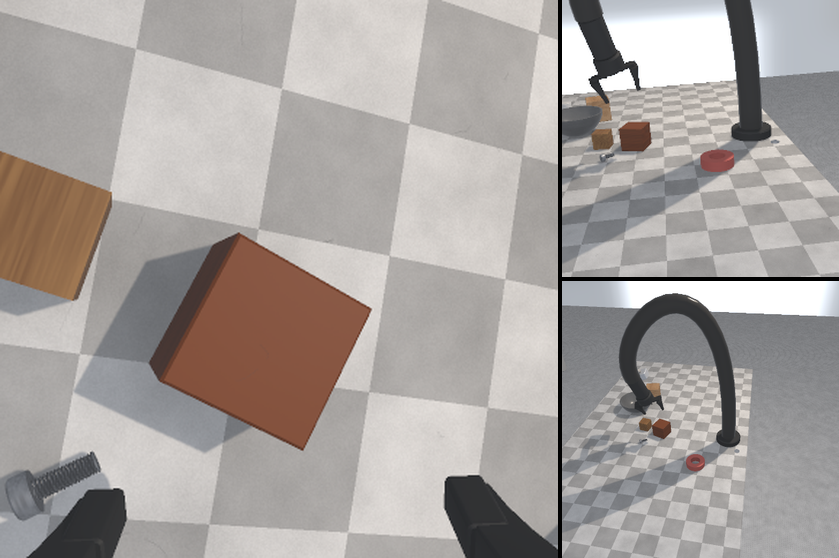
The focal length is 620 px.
Q: Of the block at x=259, y=340 and the spot at x=243, y=20, which is a longer way from the camera?
A: That's the spot at x=243, y=20.
Q: Who is nearer to the camera, the bolt at x=39, y=488 or the spot at x=426, y=281?
A: The bolt at x=39, y=488 is nearer the lens.
Q: Would you say the spot at x=445, y=31 lies more than 17 centimetres from where the camera is?
A: Yes
Q: Camera-to-spot at x=445, y=93 range? Roughly is fine.
A: That's 27 centimetres.
Q: depth from camera for the spot at x=353, y=469
Roughly is fine.
A: I'd say 25 centimetres.
Q: what is distance of the spot at x=278, y=84 to the camera
Roughly is fine.
A: Depth: 25 centimetres.
